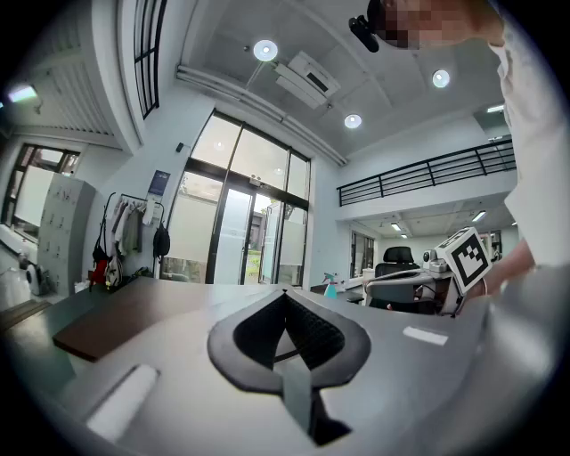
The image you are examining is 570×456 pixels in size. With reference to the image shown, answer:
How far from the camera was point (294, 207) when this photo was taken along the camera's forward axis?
12.830 feet

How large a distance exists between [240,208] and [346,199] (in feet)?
11.716

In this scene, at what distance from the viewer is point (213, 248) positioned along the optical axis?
251.1cm

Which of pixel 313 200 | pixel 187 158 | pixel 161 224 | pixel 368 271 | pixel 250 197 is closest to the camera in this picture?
pixel 161 224

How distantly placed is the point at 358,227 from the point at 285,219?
12.063 ft

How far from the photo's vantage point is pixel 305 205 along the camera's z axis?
4.096m

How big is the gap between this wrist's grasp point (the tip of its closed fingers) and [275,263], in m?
3.291

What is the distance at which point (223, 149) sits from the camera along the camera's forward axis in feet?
9.209

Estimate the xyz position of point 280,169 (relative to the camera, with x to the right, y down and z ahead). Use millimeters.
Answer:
(-123, -1602, 3738)

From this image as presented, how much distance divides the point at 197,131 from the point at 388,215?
5.884 m

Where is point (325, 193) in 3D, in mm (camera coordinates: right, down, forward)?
(1365, -1039, 4312)

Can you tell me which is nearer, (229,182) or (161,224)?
(161,224)

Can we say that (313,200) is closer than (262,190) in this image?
No

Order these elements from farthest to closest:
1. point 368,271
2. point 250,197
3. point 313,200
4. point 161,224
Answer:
point 368,271, point 313,200, point 250,197, point 161,224

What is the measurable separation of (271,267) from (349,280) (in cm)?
355.2

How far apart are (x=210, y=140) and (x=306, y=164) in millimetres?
3115

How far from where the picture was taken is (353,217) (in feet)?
13.244

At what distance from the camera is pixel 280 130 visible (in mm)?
3450

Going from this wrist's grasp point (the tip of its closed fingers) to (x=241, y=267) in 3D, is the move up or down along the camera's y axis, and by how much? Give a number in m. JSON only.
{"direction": "down", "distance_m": 0.885}

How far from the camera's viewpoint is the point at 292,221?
382.8 cm

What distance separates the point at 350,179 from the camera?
444.5 centimetres

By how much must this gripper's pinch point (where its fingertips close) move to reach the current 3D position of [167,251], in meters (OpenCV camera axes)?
(-1.747, 0.347, 1.521)

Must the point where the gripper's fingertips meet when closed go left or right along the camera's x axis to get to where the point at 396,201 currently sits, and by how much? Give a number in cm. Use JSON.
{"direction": "right", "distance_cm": 303.0}

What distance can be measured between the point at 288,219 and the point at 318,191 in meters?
1.364

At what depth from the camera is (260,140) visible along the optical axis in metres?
3.443

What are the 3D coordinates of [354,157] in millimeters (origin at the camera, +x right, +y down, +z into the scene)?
(2655, -2556, 4437)

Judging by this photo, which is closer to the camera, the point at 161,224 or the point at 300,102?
the point at 161,224
